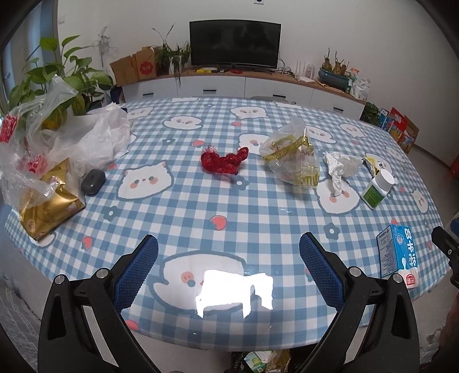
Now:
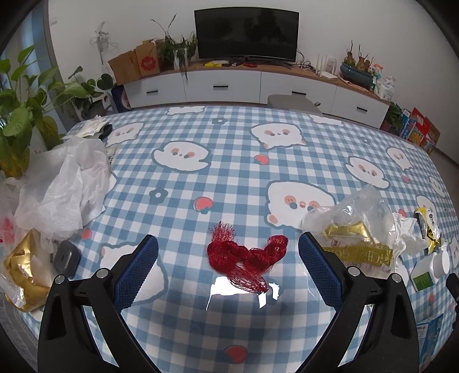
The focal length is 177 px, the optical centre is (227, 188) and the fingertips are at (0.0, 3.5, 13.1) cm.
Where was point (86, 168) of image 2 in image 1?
[113, 128]
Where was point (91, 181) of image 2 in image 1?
[119, 134]
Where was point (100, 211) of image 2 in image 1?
[125, 152]
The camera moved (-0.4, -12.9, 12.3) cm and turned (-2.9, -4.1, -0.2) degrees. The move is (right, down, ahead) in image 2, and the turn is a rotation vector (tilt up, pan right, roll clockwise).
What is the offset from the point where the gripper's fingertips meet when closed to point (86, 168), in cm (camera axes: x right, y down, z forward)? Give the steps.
In image 1: (113, 128)
Lens distortion: too large to triangulate
Depth: about 22.7 cm
Right of the camera: about -24.0 cm
Down from the camera: about -3.4 cm
From the fingertips = (right, down, depth) - fingertips = (-24.0, -3.4, 22.7) - (0.0, 3.5, 13.1) = (-24.0, -6.9, 9.6) cm
Between the fingers? no
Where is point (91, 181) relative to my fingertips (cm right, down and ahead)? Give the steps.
In image 1: (119, 134)
Lens distortion: too large to triangulate
Depth: about 22.0 cm
Right of the camera: about -21.7 cm
Down from the camera: about -1.1 cm
From the fingertips = (right, down, depth) - fingertips = (-21.7, -1.1, 22.0) - (0.0, 3.5, 13.1) = (-21.7, -4.6, 8.9) cm
Between the fingers? no
